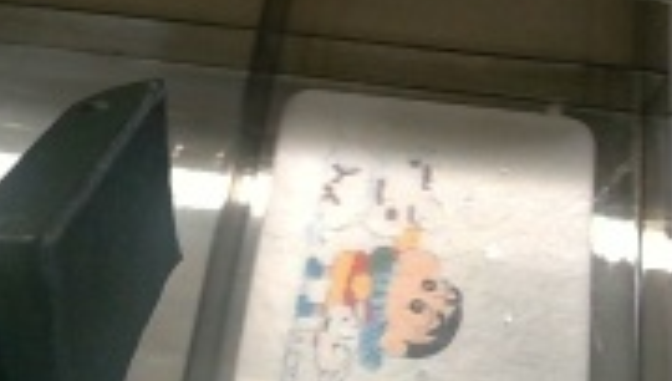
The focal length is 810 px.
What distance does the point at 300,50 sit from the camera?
0.555ft

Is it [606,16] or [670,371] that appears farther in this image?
[606,16]

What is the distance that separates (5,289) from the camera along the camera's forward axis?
7.0 centimetres

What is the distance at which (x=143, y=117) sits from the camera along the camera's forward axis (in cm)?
8.9

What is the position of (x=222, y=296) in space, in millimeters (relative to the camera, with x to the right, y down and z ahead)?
(-21, 19, 153)

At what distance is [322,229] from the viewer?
15.6 centimetres

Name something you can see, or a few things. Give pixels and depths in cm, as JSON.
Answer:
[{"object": "white square card", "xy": [420, 274], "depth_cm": 15.3}]

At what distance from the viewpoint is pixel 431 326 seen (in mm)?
149

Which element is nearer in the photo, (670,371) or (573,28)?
(670,371)

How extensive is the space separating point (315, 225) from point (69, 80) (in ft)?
0.202

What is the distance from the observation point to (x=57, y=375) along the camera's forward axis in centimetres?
7.3

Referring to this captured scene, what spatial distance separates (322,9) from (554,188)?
6.1 centimetres

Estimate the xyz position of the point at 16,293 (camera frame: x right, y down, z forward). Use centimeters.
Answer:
(-2.6, 0.8, 7.0)

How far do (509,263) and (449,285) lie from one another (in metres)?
0.012

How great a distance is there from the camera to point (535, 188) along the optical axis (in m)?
0.157

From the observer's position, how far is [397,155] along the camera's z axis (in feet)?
0.528

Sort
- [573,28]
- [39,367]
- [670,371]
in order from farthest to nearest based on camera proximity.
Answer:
[573,28] → [670,371] → [39,367]

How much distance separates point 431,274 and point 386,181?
2.0 cm
